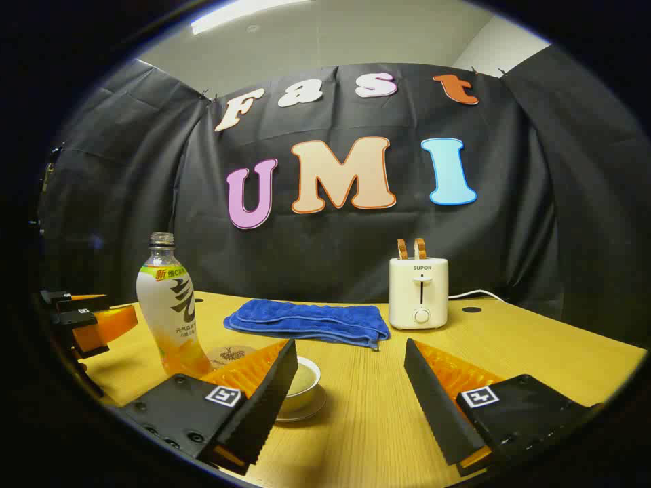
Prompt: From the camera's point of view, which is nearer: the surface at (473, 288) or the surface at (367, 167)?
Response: surface at (473, 288)

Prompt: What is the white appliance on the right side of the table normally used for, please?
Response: Toasting bread

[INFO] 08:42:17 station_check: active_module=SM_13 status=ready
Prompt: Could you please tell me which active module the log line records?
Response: The log line records the active module as SM_13.

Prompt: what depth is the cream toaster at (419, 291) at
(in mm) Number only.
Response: 392

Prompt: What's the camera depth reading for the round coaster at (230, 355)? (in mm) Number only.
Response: 288

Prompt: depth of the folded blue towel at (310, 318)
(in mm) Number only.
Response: 421

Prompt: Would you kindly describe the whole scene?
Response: A robot gripper with orange and black fingers reaches over a yellowish wooden table holding a drink bottle, a small bowl, a folded blue towel and a white toaster with bread in it. Behind the table, a black cloth backdrop carries colourful letters spelling "Fast UMI".

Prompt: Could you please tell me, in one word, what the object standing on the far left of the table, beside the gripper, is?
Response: Bottle

